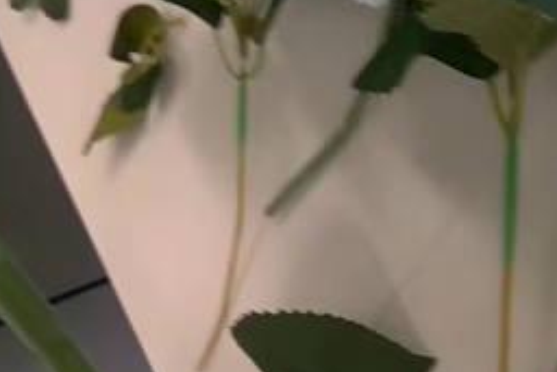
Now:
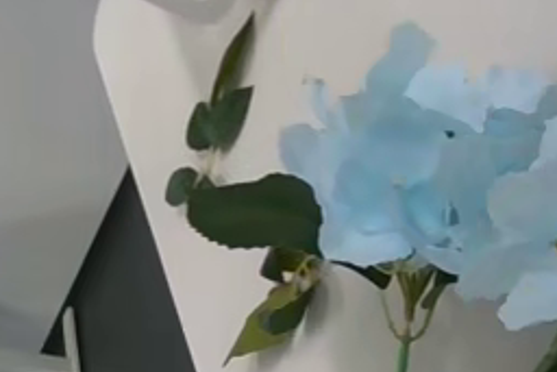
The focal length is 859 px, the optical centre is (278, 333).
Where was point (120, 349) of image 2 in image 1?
out of view
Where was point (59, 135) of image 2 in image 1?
out of view
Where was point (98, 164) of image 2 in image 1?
out of view
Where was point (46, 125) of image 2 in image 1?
out of view
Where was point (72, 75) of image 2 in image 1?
out of view
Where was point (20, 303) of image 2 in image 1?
out of view
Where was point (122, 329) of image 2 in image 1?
out of view
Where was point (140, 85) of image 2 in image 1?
out of view
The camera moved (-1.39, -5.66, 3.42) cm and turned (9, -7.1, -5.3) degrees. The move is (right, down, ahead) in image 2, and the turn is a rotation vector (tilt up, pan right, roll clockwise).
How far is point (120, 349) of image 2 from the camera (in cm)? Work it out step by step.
In image 1: out of view, so can't triangulate
Depth: about 292.2 cm
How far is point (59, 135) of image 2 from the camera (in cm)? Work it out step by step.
In image 1: out of view, so can't triangulate
Depth: about 286.5 cm
